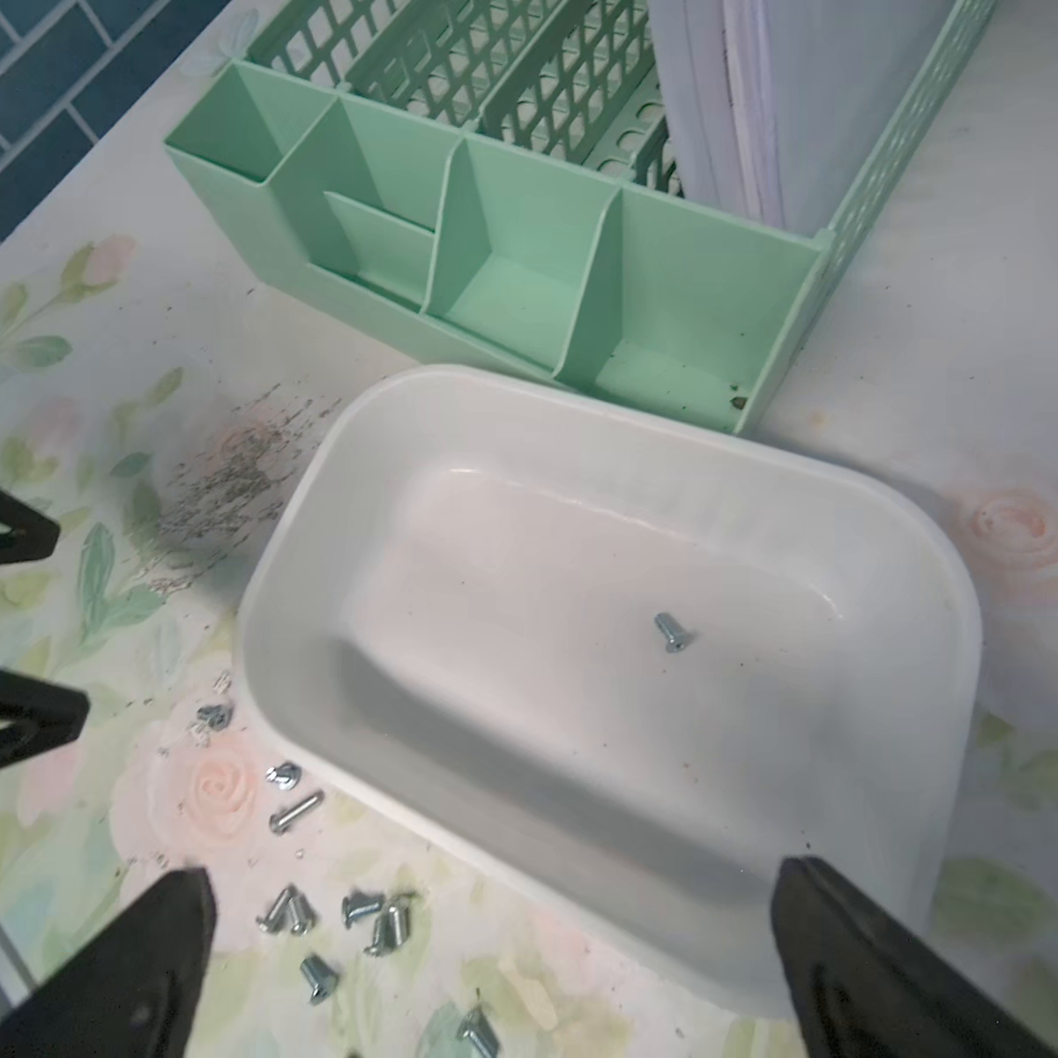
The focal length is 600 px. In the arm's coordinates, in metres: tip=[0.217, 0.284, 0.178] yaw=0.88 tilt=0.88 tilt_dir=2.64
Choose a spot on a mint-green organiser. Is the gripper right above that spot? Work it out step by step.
Mint-green organiser: pixel (424, 160)
Spot straight below the gripper: (566, 842)
Offset right in the picture ~ -0.048 m
Offset up in the picture ~ 0.290 m
Picture right, in the arm's axes = (cos(yaw), sin(yaw)) = (cos(0.88), sin(0.88)) = (0.637, 0.771)
Picture up, in the arm's axes = (-sin(yaw), cos(yaw)) = (-0.771, 0.637)
Move = offset right * picture right + offset up * picture up = -0.048 * (0.637, 0.771) + 0.290 * (-0.771, 0.637) = (-0.254, 0.148) m
Target = tip + move = (0.217, 0.284) + (-0.254, 0.148) = (-0.037, 0.432) m
Distance to move = sqrt((-0.254)**2 + 0.148**2) = 0.294 m
Lined up (within 0.02 m)? 0.294 >= 0.02, so no
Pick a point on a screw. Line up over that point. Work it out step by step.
Screw: pixel (283, 817)
Spot straight below the gripper: (566, 842)
Offset right in the picture ~ -0.127 m
Offset up in the picture ~ 0.008 m
Picture right, in the arm's axes = (cos(yaw), sin(yaw)) = (cos(0.88), sin(0.88)) = (0.637, 0.771)
Picture up, in the arm's axes = (-sin(yaw), cos(yaw)) = (-0.771, 0.637)
Move = offset right * picture right + offset up * picture up = -0.127 * (0.637, 0.771) + 0.008 * (-0.771, 0.637) = (-0.087, -0.093) m
Target = tip + move = (0.217, 0.284) + (-0.087, -0.093) = (0.130, 0.191) m
Distance to move = sqrt((-0.087)**2 + (-0.093)**2) = 0.127 m
Lined up before the move (within 0.02 m)? 0.127 >= 0.02, so no
